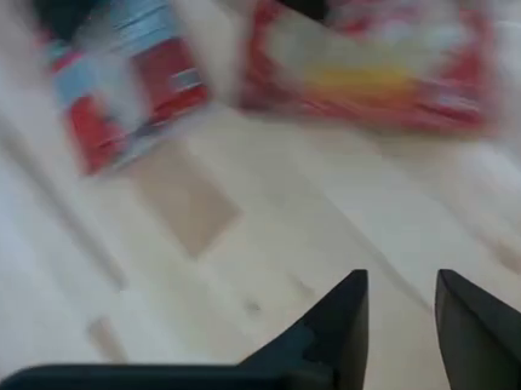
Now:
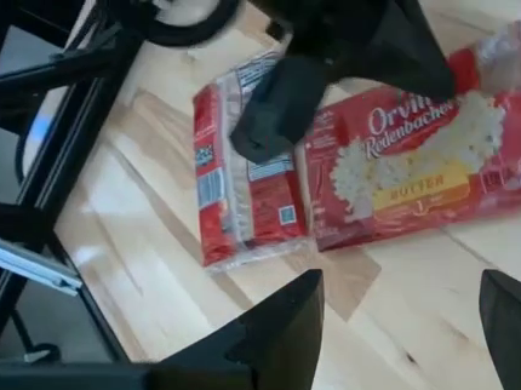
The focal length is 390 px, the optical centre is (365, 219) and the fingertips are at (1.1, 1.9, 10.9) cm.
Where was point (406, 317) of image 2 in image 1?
[257, 267]
